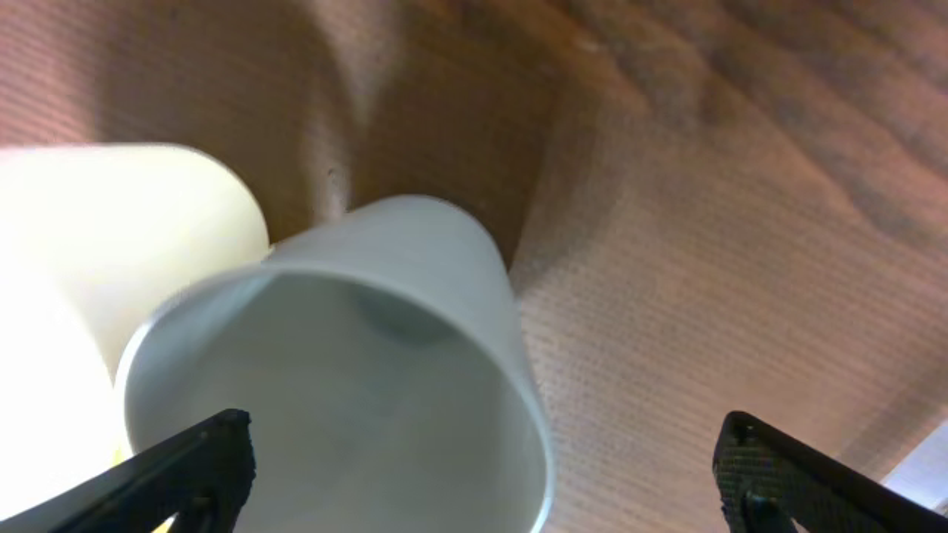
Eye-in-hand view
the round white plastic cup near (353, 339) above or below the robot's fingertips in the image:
above
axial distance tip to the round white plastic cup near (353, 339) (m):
0.058
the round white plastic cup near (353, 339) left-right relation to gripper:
left
